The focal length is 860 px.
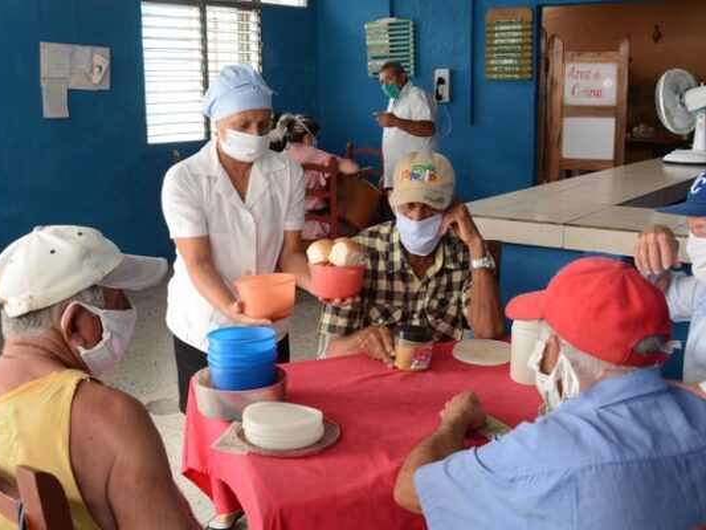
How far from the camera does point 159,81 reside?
6.87 metres

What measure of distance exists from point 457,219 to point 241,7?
18.1ft

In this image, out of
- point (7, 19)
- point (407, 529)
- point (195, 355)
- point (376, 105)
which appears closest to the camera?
point (407, 529)

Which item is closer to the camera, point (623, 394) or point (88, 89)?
point (623, 394)

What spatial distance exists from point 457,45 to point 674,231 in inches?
206

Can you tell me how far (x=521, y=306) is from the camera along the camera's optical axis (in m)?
1.82

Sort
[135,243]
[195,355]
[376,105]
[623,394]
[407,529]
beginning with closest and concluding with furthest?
[623,394]
[407,529]
[195,355]
[135,243]
[376,105]

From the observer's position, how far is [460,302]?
2.59 m

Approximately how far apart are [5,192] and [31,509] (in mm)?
5176

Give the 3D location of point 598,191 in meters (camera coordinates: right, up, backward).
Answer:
(1.05, 0.32, -3.69)

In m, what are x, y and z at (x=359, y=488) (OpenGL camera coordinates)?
(0.01, -0.39, -1.51)

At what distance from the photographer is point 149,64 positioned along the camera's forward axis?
679 cm

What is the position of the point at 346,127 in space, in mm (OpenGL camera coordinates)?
(-63, 1324, -8330)

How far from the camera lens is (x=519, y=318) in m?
1.85

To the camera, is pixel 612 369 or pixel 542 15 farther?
pixel 542 15

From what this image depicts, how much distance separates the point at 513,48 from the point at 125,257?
620cm

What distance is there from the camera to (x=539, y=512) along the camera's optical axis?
1.24m

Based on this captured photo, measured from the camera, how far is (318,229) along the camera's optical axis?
20.0ft

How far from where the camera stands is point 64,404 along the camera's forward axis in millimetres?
1310

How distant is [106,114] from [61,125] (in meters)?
0.39

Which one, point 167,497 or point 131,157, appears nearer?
point 167,497

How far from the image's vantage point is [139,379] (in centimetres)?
440

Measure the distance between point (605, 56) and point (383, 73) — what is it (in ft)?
6.51
